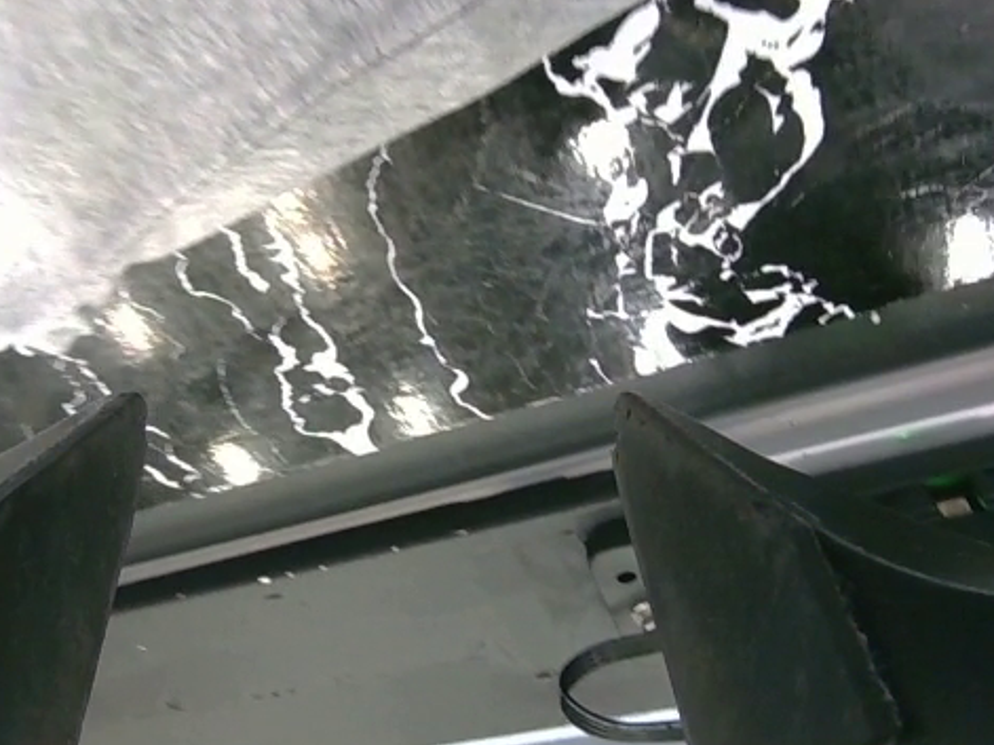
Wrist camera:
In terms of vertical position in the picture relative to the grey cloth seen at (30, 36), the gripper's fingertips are further down.
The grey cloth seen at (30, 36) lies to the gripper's left.
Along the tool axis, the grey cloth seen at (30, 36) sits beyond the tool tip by 0.08 m.
